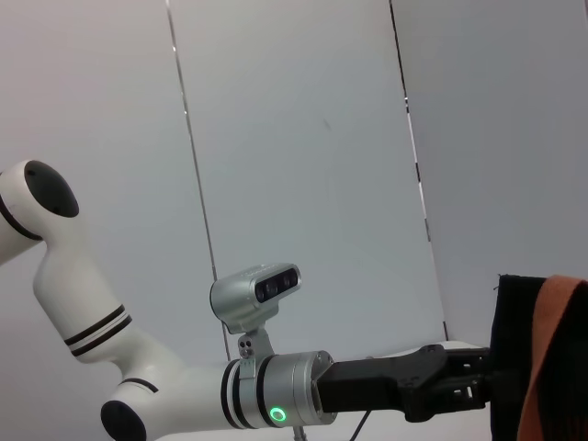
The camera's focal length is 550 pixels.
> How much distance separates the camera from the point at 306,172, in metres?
0.993 m
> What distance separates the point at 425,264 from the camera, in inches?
41.6 in
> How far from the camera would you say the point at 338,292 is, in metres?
1.003 m
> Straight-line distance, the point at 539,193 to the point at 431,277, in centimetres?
31.3 cm
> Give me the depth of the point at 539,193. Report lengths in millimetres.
799 mm
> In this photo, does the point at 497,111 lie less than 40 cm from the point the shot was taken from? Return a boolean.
false
